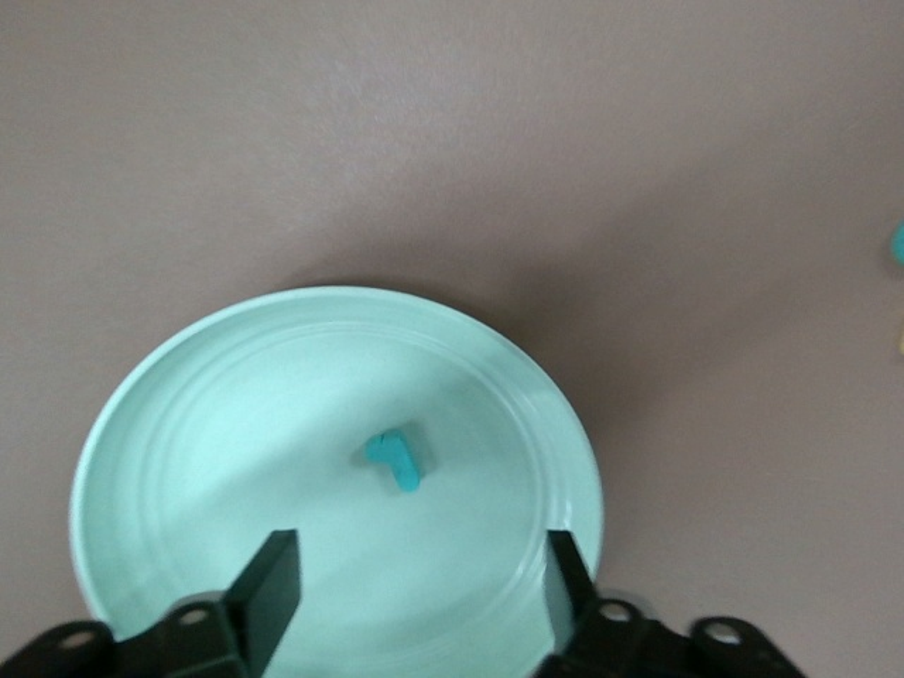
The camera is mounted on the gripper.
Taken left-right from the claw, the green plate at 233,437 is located 7.8cm left.
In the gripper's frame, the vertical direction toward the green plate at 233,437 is up.
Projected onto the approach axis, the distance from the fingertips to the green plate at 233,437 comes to 5.3cm.
